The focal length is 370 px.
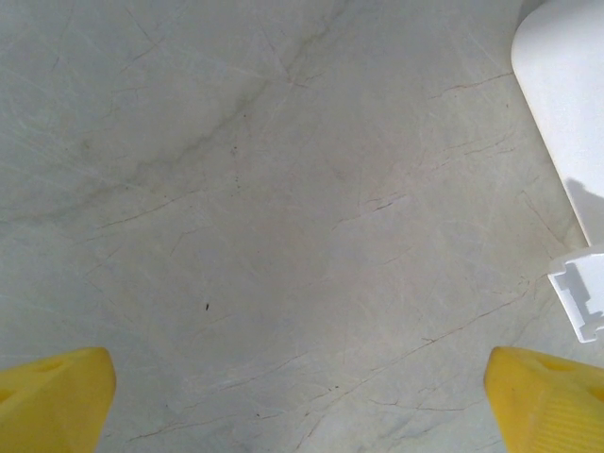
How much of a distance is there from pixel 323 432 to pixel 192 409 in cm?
6.8

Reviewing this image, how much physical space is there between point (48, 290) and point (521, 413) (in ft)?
0.533

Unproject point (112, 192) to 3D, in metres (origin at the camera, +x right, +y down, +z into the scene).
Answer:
(-0.073, -0.014, 0.145)

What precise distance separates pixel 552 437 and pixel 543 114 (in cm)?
16.0

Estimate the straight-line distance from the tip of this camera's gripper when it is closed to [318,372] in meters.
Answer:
0.097

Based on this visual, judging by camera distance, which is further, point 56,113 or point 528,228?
point 528,228

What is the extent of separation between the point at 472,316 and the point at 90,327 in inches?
7.38

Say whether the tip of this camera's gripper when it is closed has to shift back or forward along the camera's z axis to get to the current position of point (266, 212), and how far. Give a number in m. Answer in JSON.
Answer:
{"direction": "forward", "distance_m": 0.069}

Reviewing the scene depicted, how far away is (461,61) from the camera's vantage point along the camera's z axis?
0.172 meters

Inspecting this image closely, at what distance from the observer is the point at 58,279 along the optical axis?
0.479 feet

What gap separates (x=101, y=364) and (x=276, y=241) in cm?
9.0

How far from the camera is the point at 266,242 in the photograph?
16.4cm

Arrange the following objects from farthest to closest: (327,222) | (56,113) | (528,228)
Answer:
(528,228) > (327,222) > (56,113)

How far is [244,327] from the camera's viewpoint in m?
0.169

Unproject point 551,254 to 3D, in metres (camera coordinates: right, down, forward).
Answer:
(0.143, 0.015, 0.206)

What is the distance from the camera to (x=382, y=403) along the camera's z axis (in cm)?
19.6

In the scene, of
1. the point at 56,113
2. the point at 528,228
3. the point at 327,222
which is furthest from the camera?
the point at 528,228

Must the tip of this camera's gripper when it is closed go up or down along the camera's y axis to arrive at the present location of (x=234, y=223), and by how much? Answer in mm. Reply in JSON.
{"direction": "up", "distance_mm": 37}

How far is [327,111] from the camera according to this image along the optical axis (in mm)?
161

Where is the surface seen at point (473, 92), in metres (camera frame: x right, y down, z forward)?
(0.085, -0.065, 0.176)

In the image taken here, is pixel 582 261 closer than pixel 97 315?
No

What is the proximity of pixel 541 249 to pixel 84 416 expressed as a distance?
0.222 metres

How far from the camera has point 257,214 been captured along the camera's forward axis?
0.529 ft

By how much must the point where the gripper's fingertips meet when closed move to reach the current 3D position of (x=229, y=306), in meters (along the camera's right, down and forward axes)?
(-0.031, 0.000, 0.073)

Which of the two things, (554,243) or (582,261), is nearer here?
(582,261)

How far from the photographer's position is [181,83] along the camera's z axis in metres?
0.145

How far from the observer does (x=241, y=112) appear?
0.499 feet
